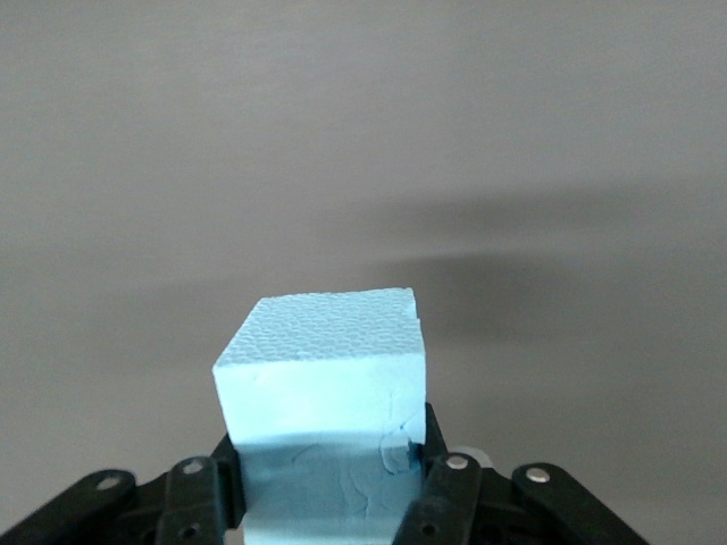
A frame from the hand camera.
- Checking: how far is the blue block at column 324, row 376 from my camera right now?
- 118 mm
- Which has more distance from the camera: the surface at column 243, row 223 or the surface at column 314, row 527?
- The surface at column 243, row 223
- Depth to the surface at column 260, row 134, please.
- 325 mm
- Need depth of the surface at column 145, row 316 from the camera.
- 378 mm
- How far away from the viewer does the surface at column 326, row 65 sit?
- 308 mm
- What's the camera depth reading for the surface at column 414, row 441?
- 124 mm
- Where along the depth axis is the surface at column 158, row 528, counting from the camera?
- 85 mm
